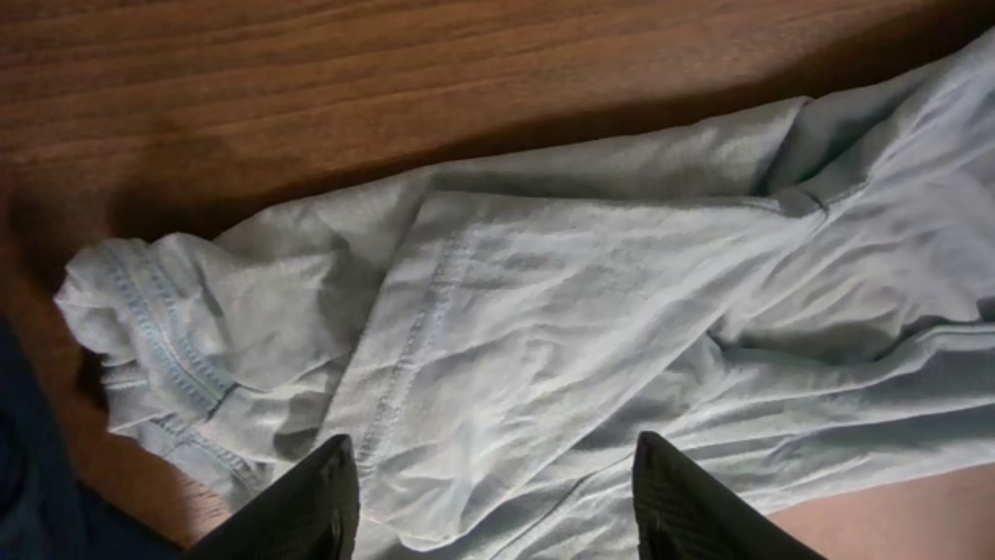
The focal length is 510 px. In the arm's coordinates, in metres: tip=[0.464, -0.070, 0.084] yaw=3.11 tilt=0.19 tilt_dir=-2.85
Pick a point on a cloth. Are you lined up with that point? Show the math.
Cloth: pixel (709, 282)
Where the gripper would land: (458, 307)
Gap right in the picture ≈ 0.089 m
Gap up in the picture ≈ 0.000 m
Picture right, in the arm's axes = (cos(yaw), sin(yaw)) = (cos(3.11), sin(3.11)) = (-1.000, 0.032)
Picture up, in the arm's axes = (-sin(yaw), cos(yaw)) = (-0.032, -1.000)
Move = gap right × picture right + gap up × picture up = 0.089 × (-1.000, 0.032) + 0.000 × (-0.032, -1.000) = (-0.089, 0.003) m
Goal = tip + move = (0.464, -0.070) + (-0.089, 0.003) = (0.375, -0.067) m
Distance to move = √((-0.089)² + 0.003²) = 0.089 m
Lined up (within 0.02 m)? 0.089 ≥ 0.02, so no
